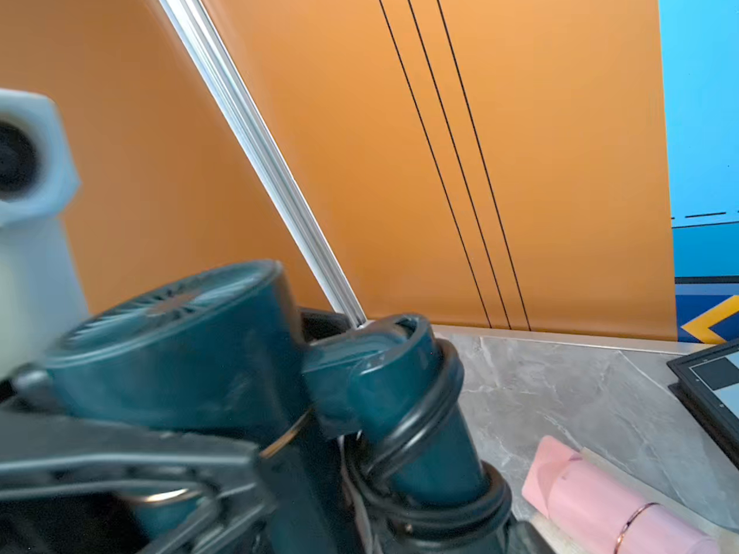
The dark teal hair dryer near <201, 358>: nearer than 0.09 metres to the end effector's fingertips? yes
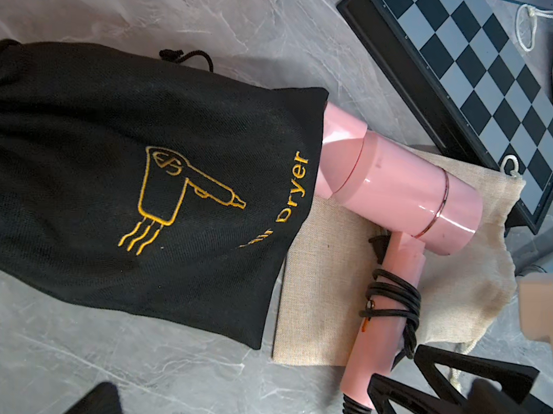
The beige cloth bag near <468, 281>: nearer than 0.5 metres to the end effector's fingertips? yes
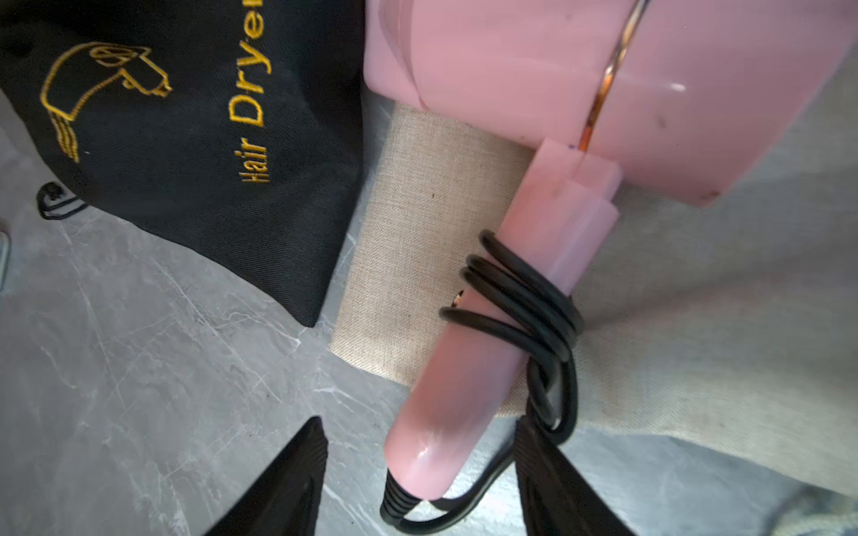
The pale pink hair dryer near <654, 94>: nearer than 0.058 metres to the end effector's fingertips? no
